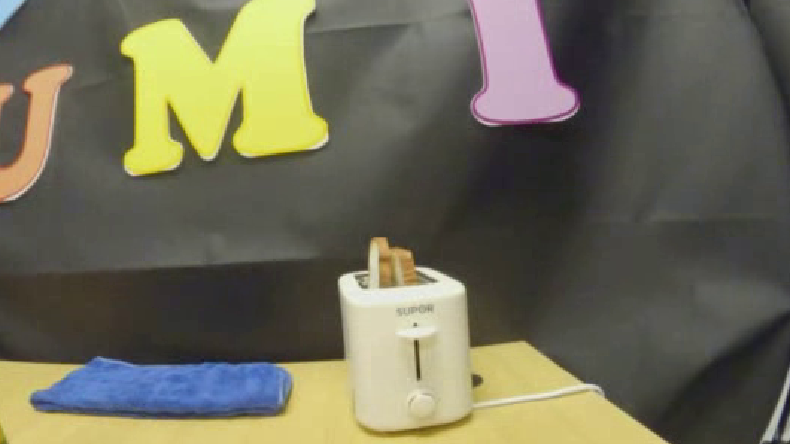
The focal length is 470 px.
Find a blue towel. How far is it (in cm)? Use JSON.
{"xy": [112, 388], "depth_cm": 56.9}
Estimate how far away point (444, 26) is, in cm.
61.9
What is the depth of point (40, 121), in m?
0.738
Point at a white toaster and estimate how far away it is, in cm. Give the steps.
Pixel: (403, 321)
Endpoints: (346, 353), (468, 344)
Apparent size = sqrt((468 - 346)^2 + (353 - 344)^2) = 122 px
Actual size ≈ 12.4 cm
Distance = focal length * actual size / apparent size = 470 * 12.4 / 122 = 47.8 cm
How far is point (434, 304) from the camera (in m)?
0.450
